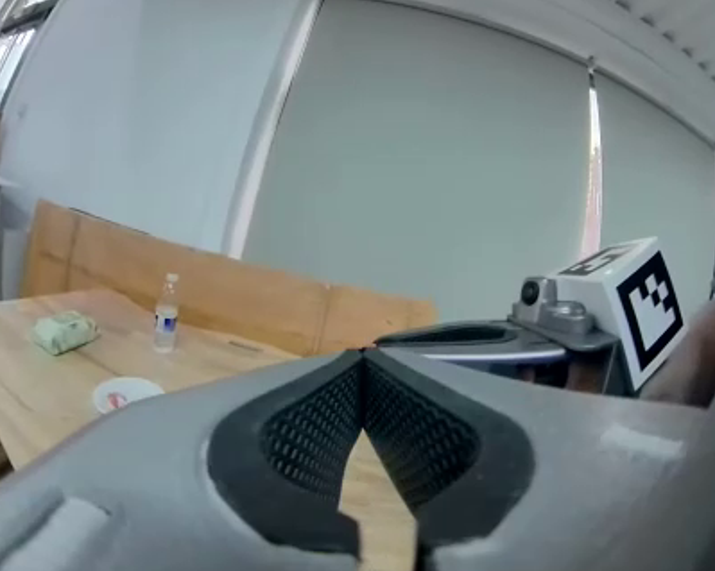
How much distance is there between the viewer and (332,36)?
105.6cm

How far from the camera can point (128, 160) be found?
38.68 inches

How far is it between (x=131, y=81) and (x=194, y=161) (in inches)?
28.43

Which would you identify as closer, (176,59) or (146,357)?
(146,357)

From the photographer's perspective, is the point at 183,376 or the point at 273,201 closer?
the point at 183,376

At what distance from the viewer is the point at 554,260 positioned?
4.032 feet

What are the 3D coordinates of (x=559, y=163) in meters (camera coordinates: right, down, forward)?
(1.119, -0.614, 1.151)

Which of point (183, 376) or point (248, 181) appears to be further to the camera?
point (248, 181)

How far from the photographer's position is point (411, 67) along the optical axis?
1.075 m

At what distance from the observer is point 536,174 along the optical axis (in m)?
1.162

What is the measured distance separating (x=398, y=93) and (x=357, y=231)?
73.5 centimetres

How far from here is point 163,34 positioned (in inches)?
34.75

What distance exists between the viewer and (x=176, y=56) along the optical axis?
35.68 inches

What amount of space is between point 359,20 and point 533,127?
45.58 inches

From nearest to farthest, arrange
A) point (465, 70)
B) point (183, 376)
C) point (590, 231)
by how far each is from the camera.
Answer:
1. point (183, 376)
2. point (465, 70)
3. point (590, 231)

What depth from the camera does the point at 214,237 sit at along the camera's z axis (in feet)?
3.349

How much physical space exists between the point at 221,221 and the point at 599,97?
2295 mm

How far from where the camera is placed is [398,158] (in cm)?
115.4

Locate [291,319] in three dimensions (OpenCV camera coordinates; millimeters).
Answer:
(-245, 130, 1015)

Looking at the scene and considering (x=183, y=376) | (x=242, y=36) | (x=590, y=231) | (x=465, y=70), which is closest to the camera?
(x=183, y=376)

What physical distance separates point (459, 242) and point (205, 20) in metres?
1.776

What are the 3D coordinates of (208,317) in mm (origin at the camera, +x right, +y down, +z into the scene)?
(-570, 142, 999)

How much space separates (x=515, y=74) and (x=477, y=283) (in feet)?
3.953
